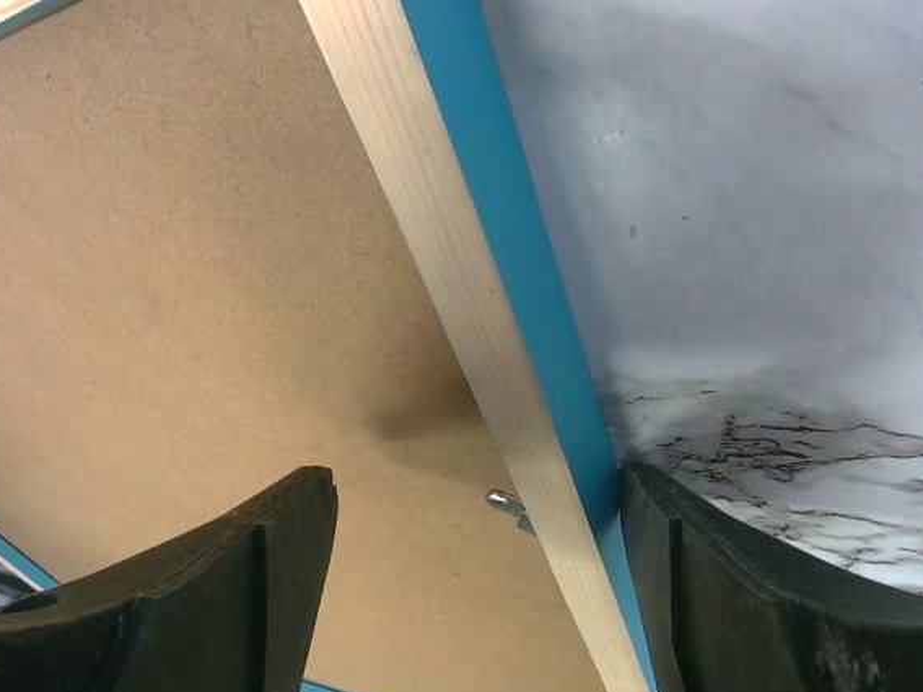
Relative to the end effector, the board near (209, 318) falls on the left.
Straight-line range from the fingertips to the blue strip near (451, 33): 9.2 cm.
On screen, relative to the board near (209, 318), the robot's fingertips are lower.
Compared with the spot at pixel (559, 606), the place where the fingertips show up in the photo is higher.
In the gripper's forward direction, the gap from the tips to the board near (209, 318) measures 3.9 cm.
